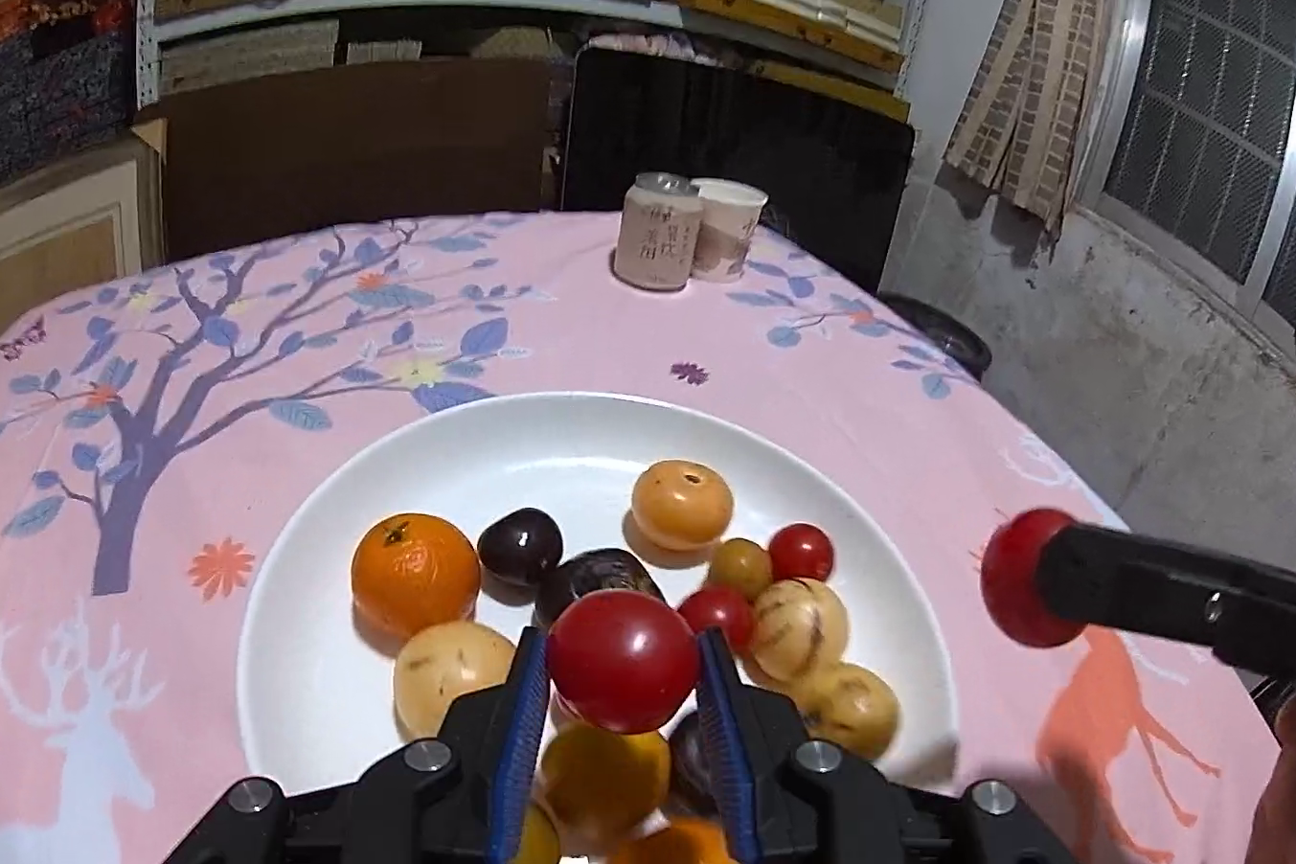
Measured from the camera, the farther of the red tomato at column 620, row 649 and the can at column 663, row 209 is the can.
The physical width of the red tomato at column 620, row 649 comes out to 2.9 centimeters.
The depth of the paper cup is 45.5 centimeters.
